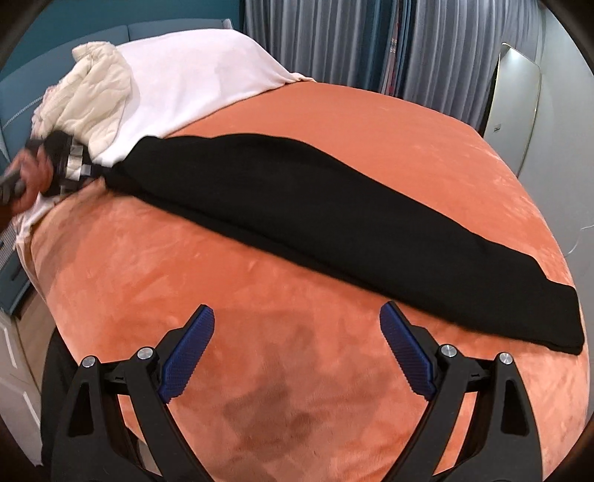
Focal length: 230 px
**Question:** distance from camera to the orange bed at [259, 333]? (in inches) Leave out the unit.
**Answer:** 6.9

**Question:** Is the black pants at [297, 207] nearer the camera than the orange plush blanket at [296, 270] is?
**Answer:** No

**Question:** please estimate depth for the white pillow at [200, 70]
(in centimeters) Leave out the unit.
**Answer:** 63.7

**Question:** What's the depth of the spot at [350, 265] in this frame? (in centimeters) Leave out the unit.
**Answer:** 22.0

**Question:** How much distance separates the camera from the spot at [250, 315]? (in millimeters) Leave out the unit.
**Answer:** 188

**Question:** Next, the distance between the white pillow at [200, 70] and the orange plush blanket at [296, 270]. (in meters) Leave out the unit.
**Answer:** 0.870

